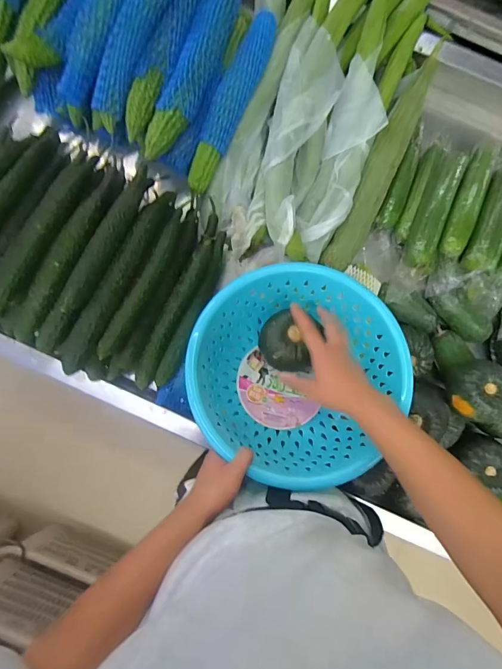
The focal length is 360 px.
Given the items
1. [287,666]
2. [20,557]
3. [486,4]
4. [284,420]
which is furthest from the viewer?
[20,557]

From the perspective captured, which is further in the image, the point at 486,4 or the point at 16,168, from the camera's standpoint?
the point at 486,4

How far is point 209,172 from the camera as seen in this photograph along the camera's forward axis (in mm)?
654

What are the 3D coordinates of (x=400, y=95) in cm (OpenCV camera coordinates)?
(26.4, -42.1, 63.6)

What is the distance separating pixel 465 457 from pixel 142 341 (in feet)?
1.981

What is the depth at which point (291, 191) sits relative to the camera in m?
0.681

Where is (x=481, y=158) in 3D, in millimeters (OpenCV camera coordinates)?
(412, -314, 646)

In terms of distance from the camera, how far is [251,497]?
0.484 metres

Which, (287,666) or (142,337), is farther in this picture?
(142,337)

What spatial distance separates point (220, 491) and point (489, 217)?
0.628 meters

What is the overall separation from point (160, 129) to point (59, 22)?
10.92 inches

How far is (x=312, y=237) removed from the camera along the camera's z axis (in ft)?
2.127

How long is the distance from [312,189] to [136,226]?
0.326 meters

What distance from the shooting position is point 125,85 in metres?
0.595

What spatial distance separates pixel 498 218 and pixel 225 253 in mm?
493

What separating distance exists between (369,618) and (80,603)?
10.99 inches

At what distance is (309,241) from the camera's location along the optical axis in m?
0.647

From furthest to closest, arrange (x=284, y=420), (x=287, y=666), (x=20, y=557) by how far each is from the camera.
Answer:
(x=20, y=557)
(x=284, y=420)
(x=287, y=666)

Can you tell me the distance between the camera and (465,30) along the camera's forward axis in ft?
2.224

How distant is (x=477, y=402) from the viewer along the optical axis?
0.583m

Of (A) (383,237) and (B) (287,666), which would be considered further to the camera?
(A) (383,237)

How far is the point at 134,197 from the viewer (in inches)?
23.43

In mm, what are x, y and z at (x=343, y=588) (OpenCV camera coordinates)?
(79, 218, 311)
